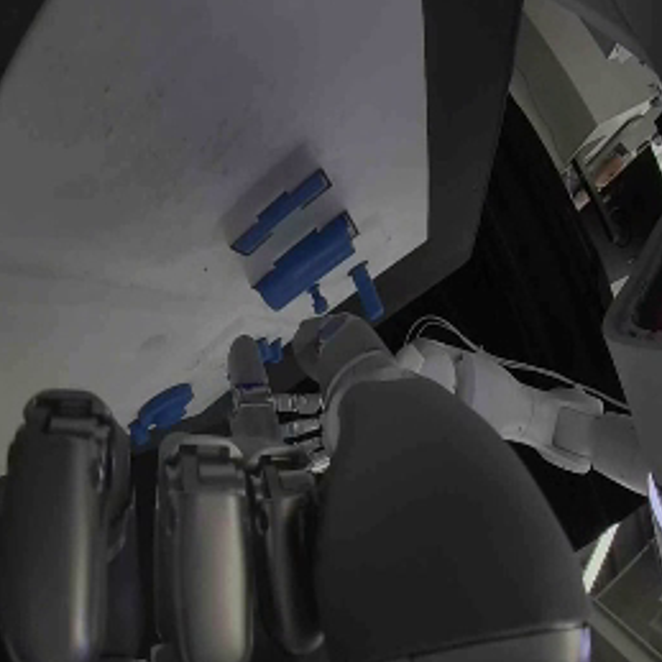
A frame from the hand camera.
**From this vantage point, how far off is the surface at [486, 338]?**
~1.349 m

**camera distance: the surface at [532, 192] less than the surface at [507, 397]? Yes or no?**
no

**Figure out the depth difference between the surface at [238, 318] and the closer surface at [192, 203]**
~0.133 m

**The surface at [601, 604] is how far from the camera?**
~1.884 m

**Depth estimate for the surface at [185, 277], please.**
~0.188 m

**How far apart are the surface at [192, 203] and the surface at [507, 397] in real space, point to point?**
~0.548 m

